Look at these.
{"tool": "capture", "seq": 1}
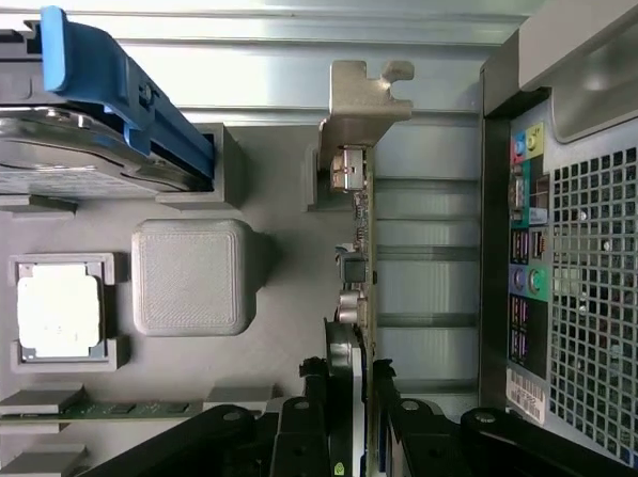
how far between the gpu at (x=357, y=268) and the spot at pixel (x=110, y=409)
~16.9 centimetres

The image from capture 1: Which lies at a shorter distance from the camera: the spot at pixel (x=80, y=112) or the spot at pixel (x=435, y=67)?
the spot at pixel (x=80, y=112)

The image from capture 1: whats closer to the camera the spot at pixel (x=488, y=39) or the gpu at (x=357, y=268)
the gpu at (x=357, y=268)

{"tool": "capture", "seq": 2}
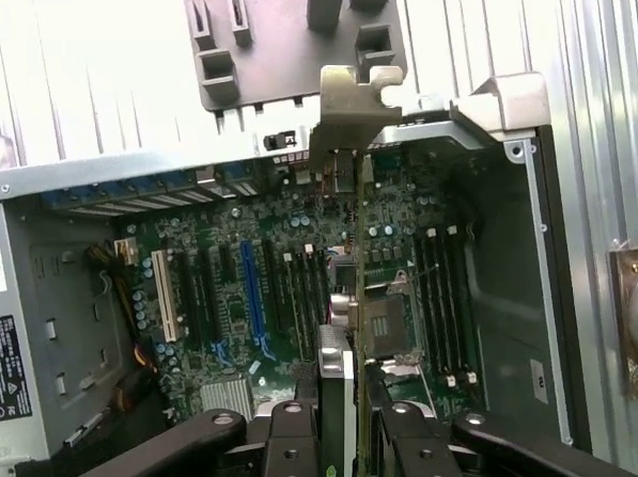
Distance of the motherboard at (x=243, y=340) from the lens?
~40.3 centimetres

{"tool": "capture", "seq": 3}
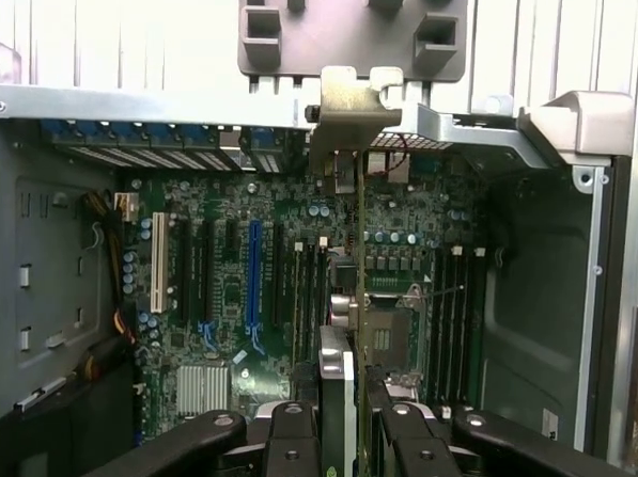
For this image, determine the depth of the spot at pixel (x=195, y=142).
~26.0 centimetres

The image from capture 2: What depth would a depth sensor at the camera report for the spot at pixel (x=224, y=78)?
~37.9 centimetres

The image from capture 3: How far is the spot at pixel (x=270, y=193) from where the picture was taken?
~37.1 centimetres

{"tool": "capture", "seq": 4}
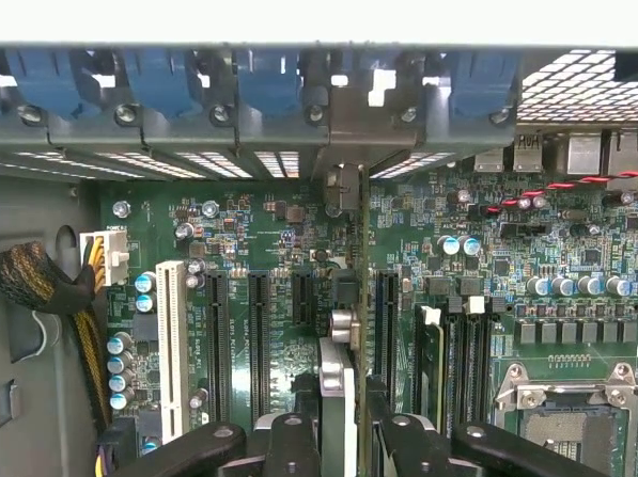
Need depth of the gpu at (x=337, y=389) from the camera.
~14.0 centimetres

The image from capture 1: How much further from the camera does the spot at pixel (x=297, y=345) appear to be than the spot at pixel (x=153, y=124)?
~11.7 centimetres

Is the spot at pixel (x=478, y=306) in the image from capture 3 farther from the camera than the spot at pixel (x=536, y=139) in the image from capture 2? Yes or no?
yes

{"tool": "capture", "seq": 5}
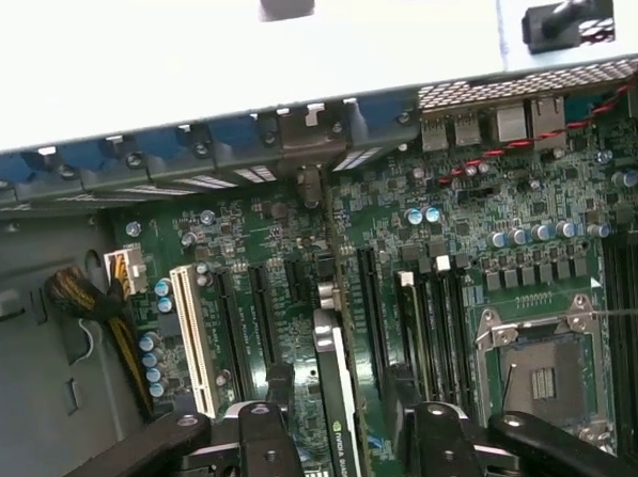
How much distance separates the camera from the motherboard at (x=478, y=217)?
~24.2 centimetres

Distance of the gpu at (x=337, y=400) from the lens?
~17.5 centimetres

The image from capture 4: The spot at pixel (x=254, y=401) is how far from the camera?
~20.5 centimetres

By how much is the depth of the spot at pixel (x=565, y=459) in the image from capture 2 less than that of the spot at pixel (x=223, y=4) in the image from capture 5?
15.9 centimetres

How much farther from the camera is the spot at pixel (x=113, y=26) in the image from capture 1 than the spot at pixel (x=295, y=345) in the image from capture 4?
4.3 centimetres

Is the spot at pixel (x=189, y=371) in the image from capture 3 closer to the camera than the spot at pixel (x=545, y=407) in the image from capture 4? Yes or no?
no

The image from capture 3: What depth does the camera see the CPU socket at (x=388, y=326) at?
~37.4 centimetres

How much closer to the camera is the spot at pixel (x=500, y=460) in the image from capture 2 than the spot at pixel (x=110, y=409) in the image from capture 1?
13.3 centimetres

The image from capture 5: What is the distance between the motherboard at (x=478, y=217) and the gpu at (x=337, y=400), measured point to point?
~13.3 centimetres

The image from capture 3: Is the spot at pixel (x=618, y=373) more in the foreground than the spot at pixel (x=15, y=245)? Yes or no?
no

